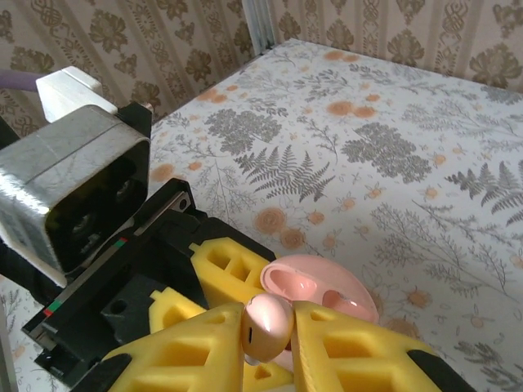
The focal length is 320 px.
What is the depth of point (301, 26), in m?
0.69
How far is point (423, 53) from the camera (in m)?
0.53
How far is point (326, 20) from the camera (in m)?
0.63
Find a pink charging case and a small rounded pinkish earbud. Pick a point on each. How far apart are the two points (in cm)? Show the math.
Pink charging case: at (315, 279), depth: about 12.1 cm
Small rounded pinkish earbud: at (267, 318), depth: about 7.7 cm
Offset across the image: about 1.9 cm
Depth offset = 12.1 - 7.7 = 4.4 cm
Total distance = sqrt(offset across the image^2 + depth offset^2) = sqrt(1.9^2 + 4.4^2) = 4.8 cm
